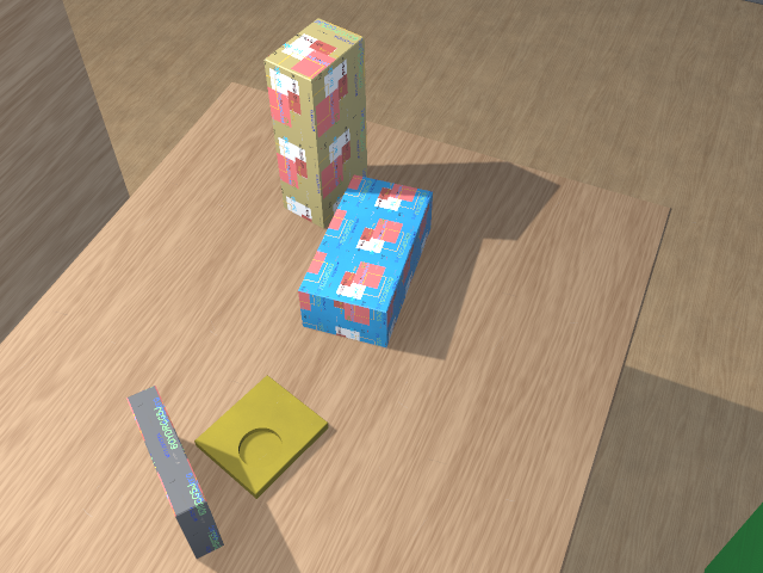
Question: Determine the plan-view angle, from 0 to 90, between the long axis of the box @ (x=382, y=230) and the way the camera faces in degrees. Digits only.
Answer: 17

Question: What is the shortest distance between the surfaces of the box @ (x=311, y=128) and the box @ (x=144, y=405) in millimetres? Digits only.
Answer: 256

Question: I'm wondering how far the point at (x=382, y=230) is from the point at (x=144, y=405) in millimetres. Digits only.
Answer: 264

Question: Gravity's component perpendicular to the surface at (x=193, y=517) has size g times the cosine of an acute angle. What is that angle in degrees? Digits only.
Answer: 90

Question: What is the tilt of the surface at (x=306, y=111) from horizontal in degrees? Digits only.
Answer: 90

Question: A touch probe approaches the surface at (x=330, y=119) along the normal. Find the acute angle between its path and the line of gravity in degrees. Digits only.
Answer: 90

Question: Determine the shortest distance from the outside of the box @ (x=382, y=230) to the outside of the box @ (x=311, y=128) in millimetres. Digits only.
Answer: 12

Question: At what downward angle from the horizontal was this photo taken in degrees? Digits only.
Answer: 51

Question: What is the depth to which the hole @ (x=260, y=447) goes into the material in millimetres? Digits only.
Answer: 6

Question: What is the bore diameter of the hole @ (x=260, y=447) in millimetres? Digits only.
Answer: 36

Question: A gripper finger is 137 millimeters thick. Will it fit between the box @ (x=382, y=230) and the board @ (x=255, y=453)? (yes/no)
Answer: no

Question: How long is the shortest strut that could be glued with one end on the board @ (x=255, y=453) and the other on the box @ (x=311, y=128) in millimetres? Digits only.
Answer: 181

